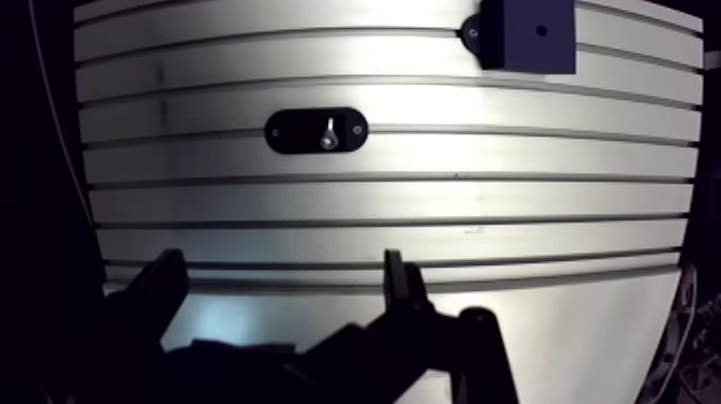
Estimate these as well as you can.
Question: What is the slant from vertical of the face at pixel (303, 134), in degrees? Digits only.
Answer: 73

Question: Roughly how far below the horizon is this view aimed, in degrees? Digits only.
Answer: 74

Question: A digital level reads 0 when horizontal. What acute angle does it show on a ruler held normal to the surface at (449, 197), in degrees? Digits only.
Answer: 90

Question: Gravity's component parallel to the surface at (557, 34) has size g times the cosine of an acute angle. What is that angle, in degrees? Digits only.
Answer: 90

